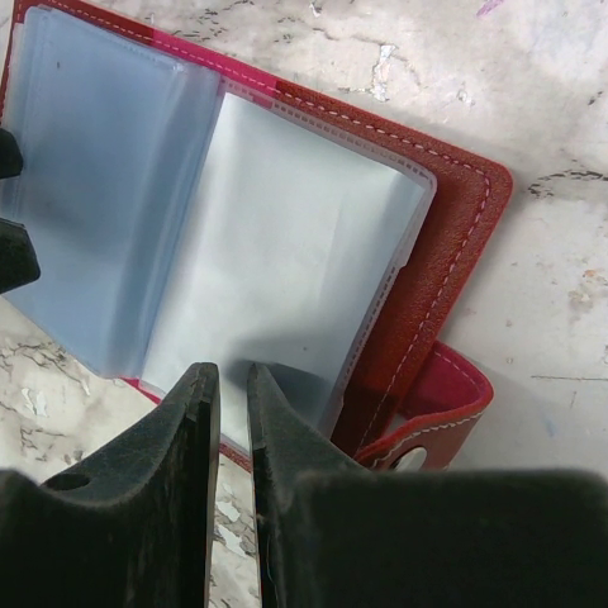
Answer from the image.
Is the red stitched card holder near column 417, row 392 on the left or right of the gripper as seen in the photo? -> Right
